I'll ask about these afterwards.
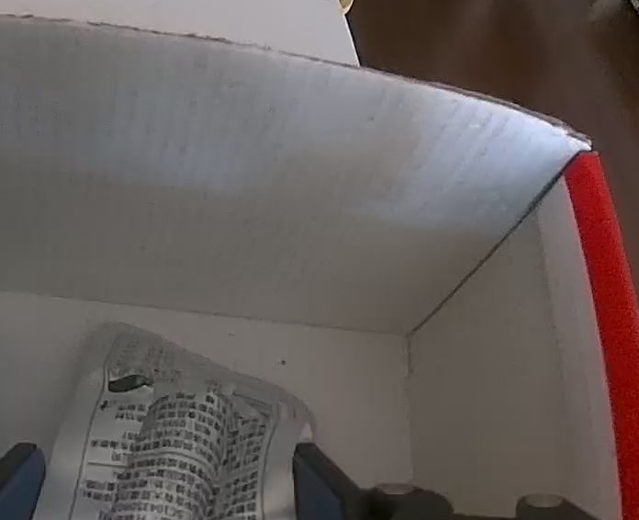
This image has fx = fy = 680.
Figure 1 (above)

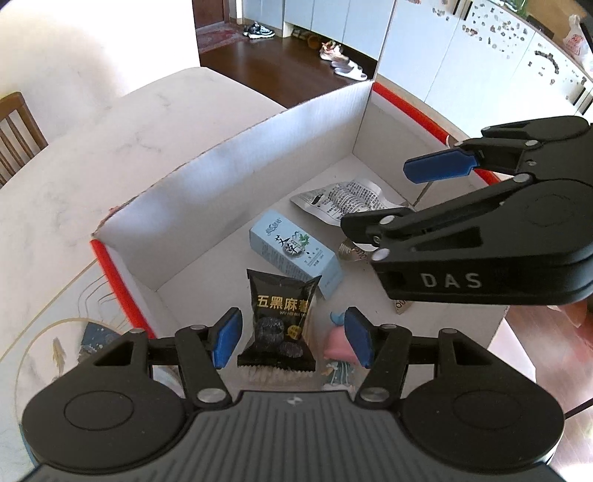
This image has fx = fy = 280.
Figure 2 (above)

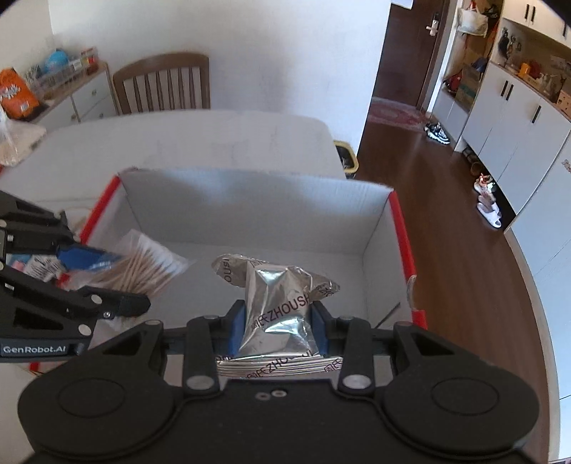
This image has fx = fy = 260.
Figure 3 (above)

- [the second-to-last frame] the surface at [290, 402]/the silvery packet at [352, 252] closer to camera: surface at [290, 402]
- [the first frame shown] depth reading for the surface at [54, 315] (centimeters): 20
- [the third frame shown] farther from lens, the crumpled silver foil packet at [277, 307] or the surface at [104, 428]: crumpled silver foil packet at [277, 307]
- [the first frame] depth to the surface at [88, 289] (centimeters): 20
